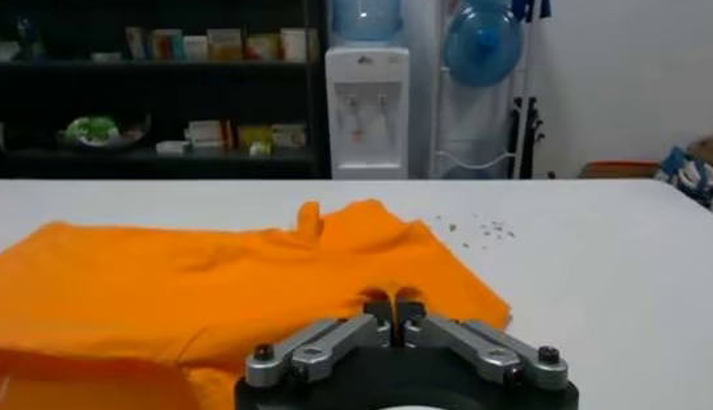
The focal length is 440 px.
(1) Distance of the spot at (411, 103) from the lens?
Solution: Maybe 1894 mm.
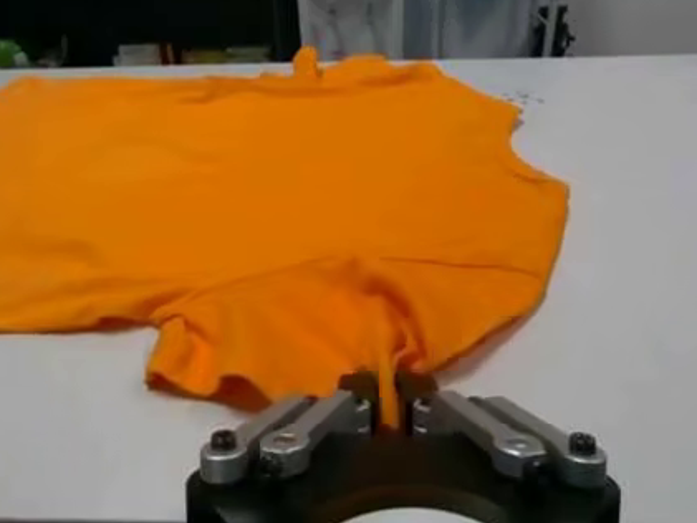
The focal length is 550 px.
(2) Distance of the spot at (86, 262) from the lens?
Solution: Maybe 302 mm.
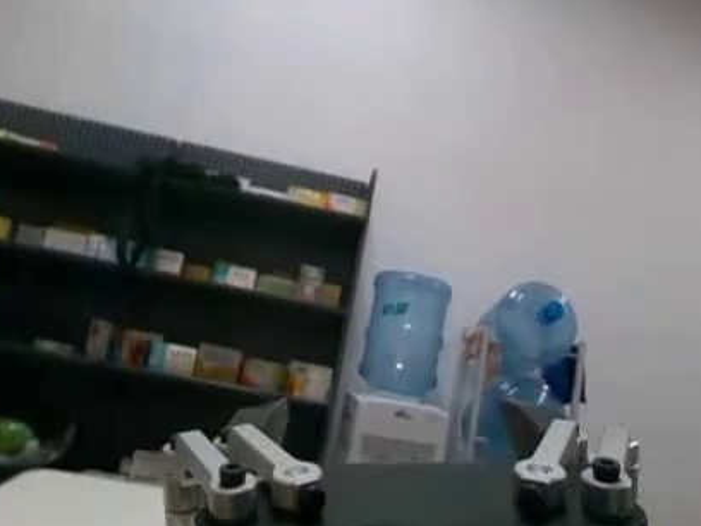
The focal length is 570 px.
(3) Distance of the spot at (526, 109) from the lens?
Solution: Maybe 2273 mm.
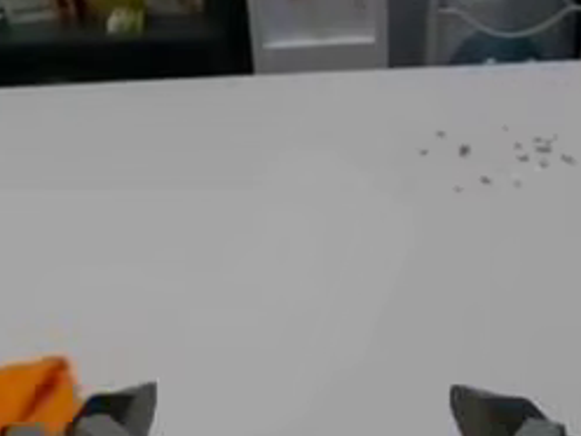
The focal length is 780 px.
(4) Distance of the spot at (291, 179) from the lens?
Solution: Maybe 539 mm.
